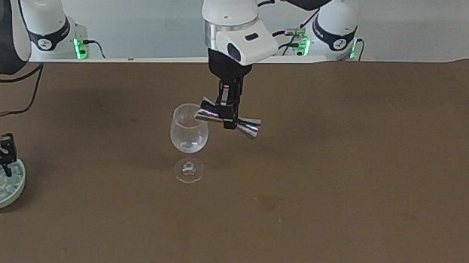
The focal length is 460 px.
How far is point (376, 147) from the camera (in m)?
1.087
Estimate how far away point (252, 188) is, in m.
1.022
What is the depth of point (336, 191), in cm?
102.1
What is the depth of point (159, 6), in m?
1.838
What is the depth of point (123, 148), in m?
1.078
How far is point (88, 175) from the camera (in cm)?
103.3
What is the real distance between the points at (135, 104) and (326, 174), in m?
0.489
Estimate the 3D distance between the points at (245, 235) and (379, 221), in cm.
28.6
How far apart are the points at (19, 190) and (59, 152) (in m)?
0.135
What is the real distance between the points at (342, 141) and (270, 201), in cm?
24.9
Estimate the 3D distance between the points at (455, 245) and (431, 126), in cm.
31.7
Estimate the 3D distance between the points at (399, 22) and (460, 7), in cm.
24.4
